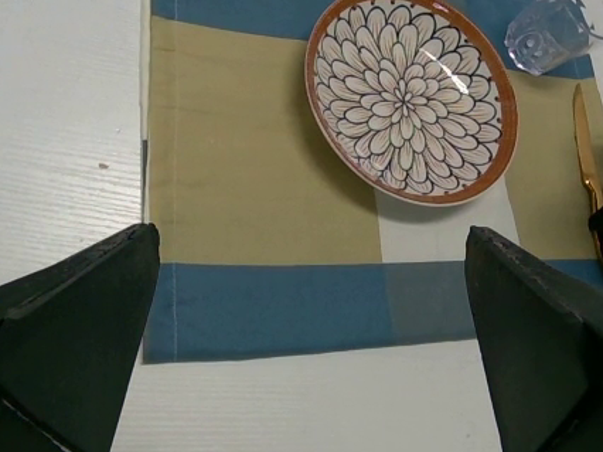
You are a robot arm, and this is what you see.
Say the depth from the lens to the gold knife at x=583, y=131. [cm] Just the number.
58
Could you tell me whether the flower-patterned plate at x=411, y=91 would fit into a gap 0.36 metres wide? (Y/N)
Y.
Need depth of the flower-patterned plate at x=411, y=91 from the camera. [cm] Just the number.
51
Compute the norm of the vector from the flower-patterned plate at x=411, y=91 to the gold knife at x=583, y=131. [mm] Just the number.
210
